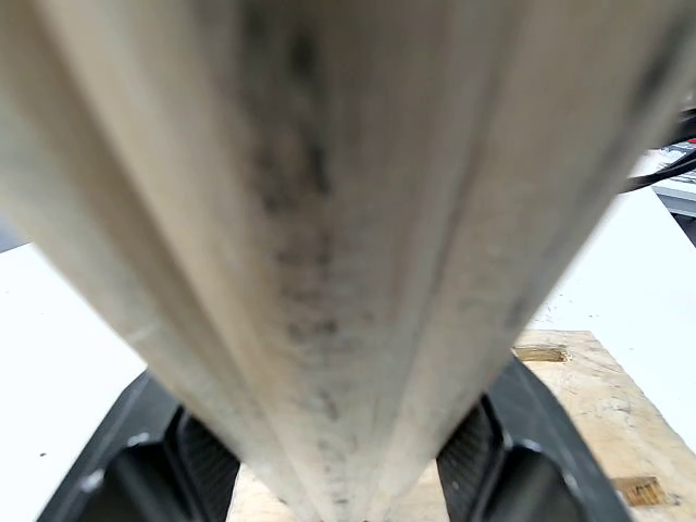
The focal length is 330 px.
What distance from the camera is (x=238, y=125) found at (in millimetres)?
33

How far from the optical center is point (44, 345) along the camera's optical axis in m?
0.221

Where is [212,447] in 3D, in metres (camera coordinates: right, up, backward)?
(-0.026, -0.033, -0.064)

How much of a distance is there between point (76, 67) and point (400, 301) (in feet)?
0.142

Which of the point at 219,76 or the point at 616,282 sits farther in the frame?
the point at 616,282

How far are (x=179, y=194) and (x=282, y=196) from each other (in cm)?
1.2

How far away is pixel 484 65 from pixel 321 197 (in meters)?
0.020

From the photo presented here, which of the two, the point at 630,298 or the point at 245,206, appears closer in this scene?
the point at 245,206

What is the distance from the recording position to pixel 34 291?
26.0 centimetres

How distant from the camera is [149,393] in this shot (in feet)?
0.200

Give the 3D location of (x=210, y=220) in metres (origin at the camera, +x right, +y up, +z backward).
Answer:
(-0.016, 0.007, -0.038)

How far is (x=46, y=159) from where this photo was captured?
0.116 ft

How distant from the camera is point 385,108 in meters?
0.033

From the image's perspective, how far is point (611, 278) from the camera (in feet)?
1.164

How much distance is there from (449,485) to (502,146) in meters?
0.066

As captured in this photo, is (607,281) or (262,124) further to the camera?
(607,281)

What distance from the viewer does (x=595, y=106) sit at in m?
0.034

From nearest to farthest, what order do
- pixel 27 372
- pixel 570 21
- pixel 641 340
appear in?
pixel 570 21, pixel 27 372, pixel 641 340

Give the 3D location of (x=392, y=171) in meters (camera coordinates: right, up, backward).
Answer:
(0.005, 0.012, -0.036)

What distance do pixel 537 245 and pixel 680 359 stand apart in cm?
33.5

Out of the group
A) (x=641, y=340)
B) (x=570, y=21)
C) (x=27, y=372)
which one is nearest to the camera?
(x=570, y=21)

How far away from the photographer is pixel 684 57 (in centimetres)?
3.1
